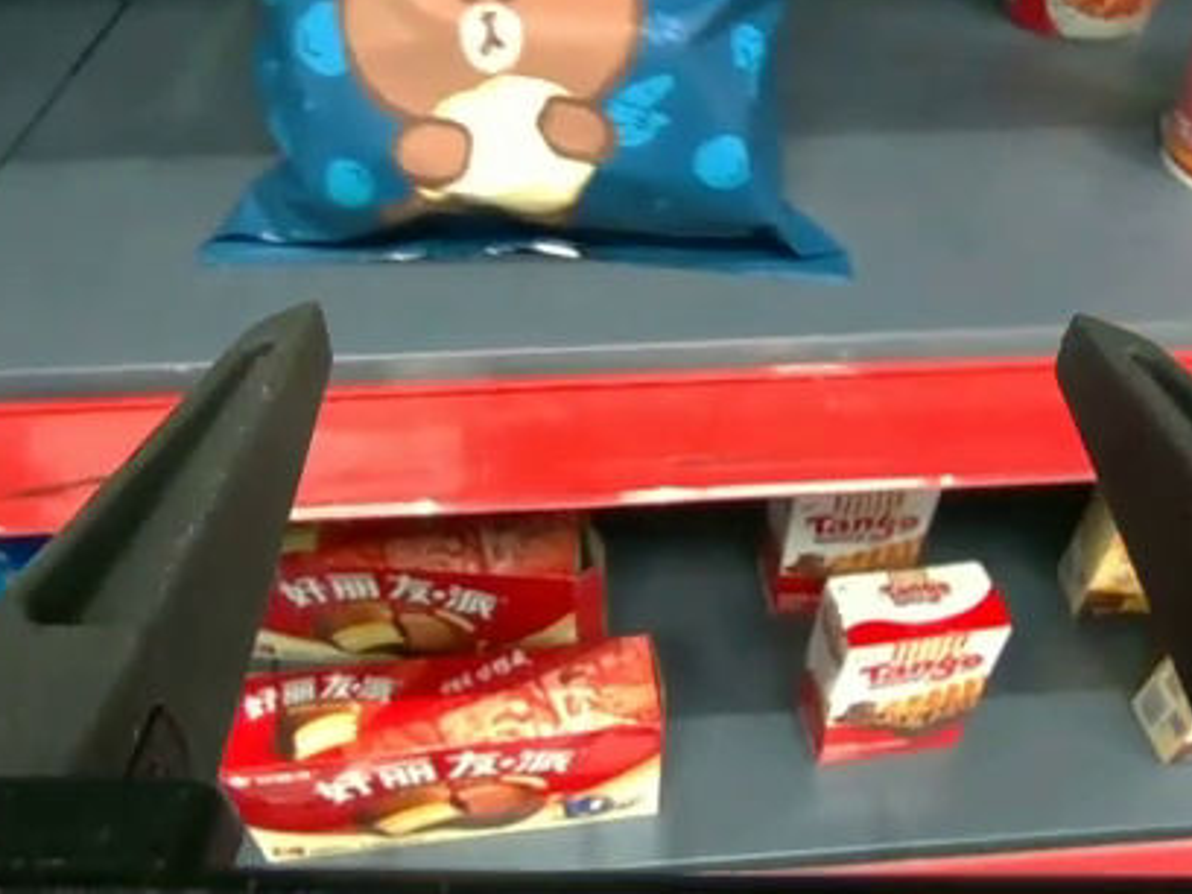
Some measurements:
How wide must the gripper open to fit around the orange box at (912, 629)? About 114 mm
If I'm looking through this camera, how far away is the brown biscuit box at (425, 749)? About 512 mm
